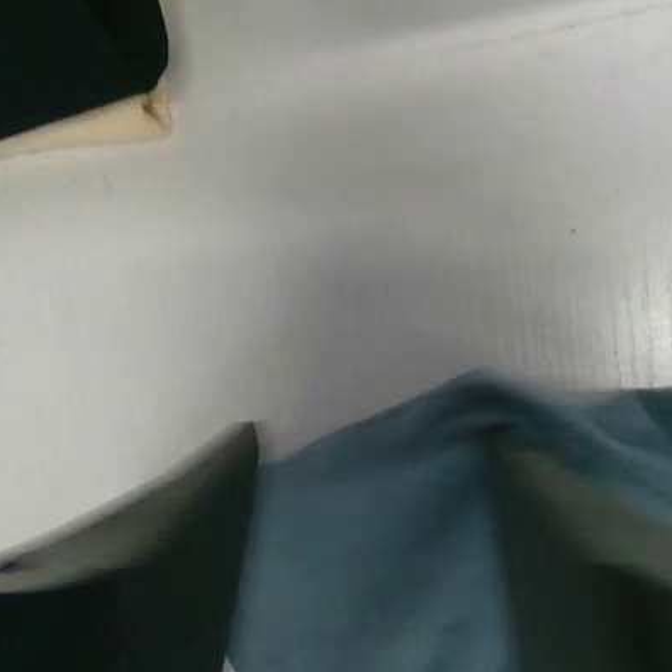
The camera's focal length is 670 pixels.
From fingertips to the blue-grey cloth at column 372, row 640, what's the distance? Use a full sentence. Distance from the claw tips to the blue-grey cloth at column 372, row 640 is estimated at 8.7 cm.
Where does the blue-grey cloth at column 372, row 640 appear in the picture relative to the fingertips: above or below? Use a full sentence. In the picture, the blue-grey cloth at column 372, row 640 is below the fingertips.
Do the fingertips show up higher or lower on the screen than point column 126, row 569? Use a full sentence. In the frame, the fingertips appear higher than point column 126, row 569.
